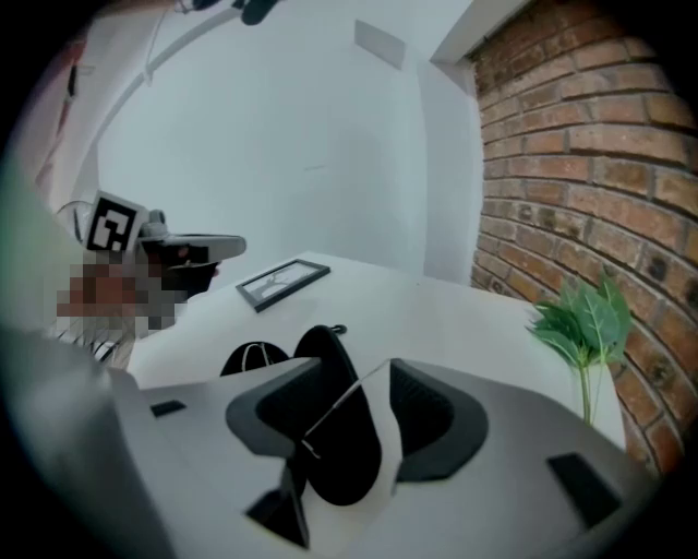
range pixel (247, 144) to pixel (286, 181) (cm): 25
range pixel (314, 261) to pixel (370, 182) (cm): 37
range pixel (226, 202) to pixel (316, 183) (cm): 43
pixel (480, 339)-to-pixel (316, 183) depth gap (cm): 39
pixel (247, 144) depth estimate (cm): 48
farther item, pixel (370, 182) vs pixel (314, 261): pixel (370, 182)
pixel (226, 202) distance to camera (cm): 58
distance camera to pixel (286, 181) (cm): 56
